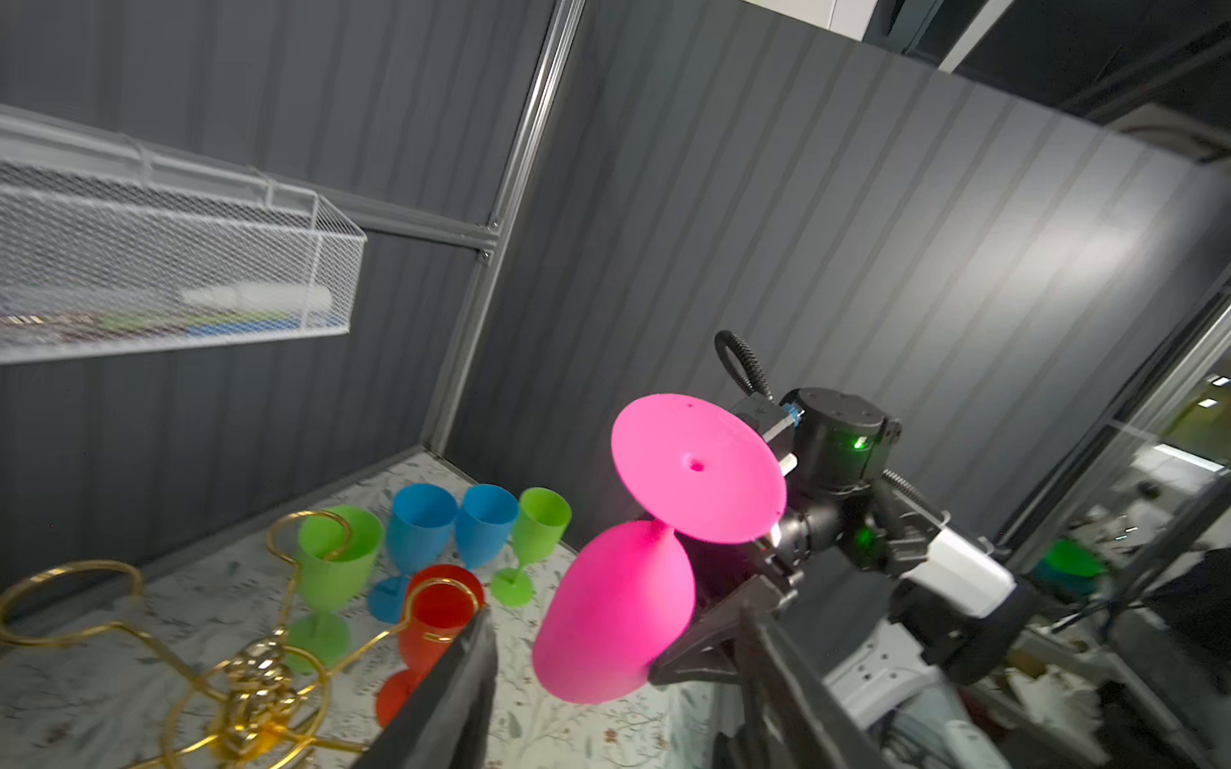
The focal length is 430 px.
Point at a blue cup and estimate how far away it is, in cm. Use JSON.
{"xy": [489, 505], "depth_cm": 66.7}
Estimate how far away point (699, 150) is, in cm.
71.9
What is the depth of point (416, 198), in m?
0.661
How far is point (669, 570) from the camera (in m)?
0.219
